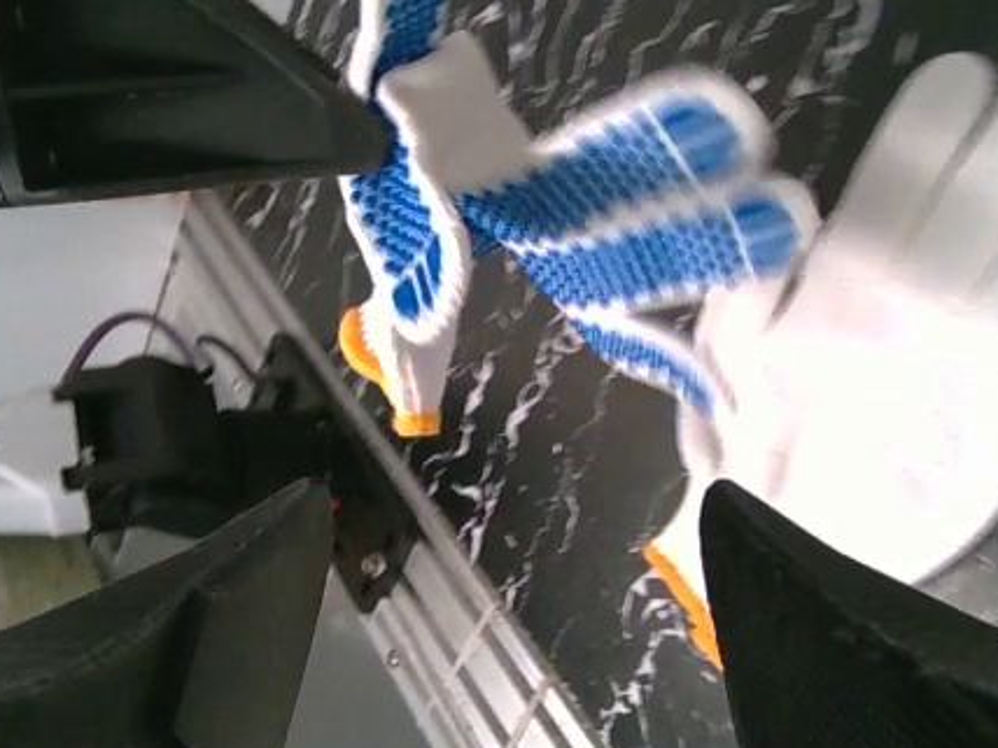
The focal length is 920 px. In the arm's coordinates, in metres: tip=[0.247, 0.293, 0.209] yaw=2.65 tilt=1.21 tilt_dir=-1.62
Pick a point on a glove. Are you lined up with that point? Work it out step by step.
Glove: pixel (982, 308)
Spot straight below the gripper: (987, 506)
Offset right in the picture ≈ 0.004 m
Offset up in the picture ≈ 0.059 m
Picture right, in the arm's axes = (cos(yaw), sin(yaw)) = (cos(2.65), sin(2.65)) = (-0.882, 0.472)
Picture up, in the arm's axes = (-sin(yaw), cos(yaw)) = (-0.472, -0.882)
Move = offset right × picture right + offset up × picture up = 0.004 × (-0.882, 0.472) + 0.059 × (-0.472, -0.882) = (-0.031, -0.050) m
New position = tip + move = (0.247, 0.293) + (-0.031, -0.050) = (0.216, 0.243) m
Length of the move = √((-0.031)² + (-0.050)²) = 0.059 m
Lined up (within 0.02 m)? 0.059 ≥ 0.02, so no
